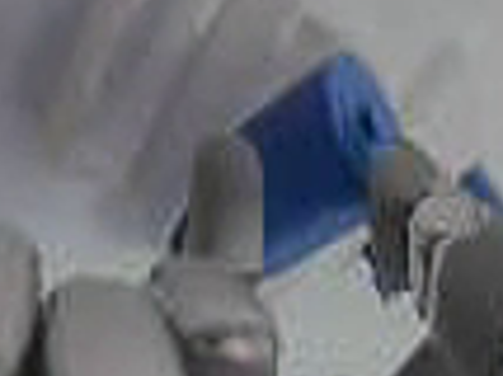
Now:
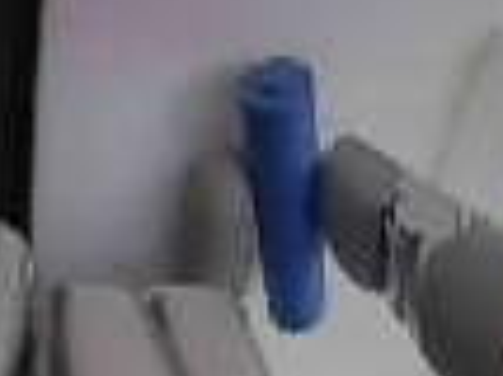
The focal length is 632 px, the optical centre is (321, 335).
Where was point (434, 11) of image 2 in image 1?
out of view
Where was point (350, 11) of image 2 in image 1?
out of view
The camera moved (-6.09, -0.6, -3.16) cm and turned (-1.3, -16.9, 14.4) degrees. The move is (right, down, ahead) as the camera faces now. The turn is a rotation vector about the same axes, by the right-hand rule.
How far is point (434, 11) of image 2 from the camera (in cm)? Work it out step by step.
Match in image 1: out of view, so can't triangulate
Depth ≈ 13.4 cm
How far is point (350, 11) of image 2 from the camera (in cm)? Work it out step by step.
Match in image 1: out of view, so can't triangulate
Depth ≈ 12.2 cm
